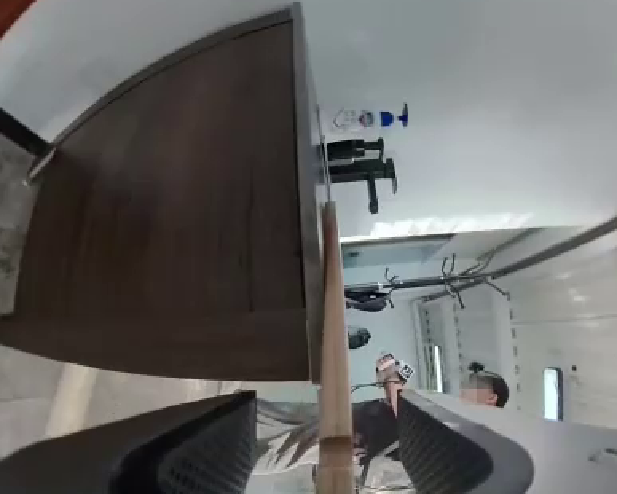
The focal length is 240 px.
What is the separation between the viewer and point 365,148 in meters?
0.536

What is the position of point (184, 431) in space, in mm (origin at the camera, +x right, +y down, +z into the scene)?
(-36, 49, 52)

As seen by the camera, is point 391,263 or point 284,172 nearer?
point 284,172

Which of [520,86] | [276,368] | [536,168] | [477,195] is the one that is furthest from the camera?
[477,195]

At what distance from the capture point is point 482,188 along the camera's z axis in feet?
2.600

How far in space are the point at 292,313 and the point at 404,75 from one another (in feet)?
1.644

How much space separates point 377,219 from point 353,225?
11.6 cm

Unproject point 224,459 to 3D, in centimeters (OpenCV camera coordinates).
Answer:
(-3.0, 7.0, 6.1)

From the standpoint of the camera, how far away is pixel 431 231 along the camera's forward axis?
1234mm

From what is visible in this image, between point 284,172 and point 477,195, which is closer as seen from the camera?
point 284,172

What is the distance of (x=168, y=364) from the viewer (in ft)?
0.524

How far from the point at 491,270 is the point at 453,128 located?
2808mm

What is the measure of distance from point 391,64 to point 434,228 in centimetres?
99.2

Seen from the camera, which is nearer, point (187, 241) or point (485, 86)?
point (187, 241)

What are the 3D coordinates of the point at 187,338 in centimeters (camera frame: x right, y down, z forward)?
(-9.0, 6.5, 16.1)

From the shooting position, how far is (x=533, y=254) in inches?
69.75

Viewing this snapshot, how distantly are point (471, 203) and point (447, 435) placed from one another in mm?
1115

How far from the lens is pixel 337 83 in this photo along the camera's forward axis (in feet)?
1.428

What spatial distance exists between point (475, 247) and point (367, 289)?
6.025ft

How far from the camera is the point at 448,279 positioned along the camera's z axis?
4.072 ft

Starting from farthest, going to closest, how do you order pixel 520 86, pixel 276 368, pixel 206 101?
pixel 520 86
pixel 206 101
pixel 276 368

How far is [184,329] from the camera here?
0.535ft

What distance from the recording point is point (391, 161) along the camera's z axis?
609mm
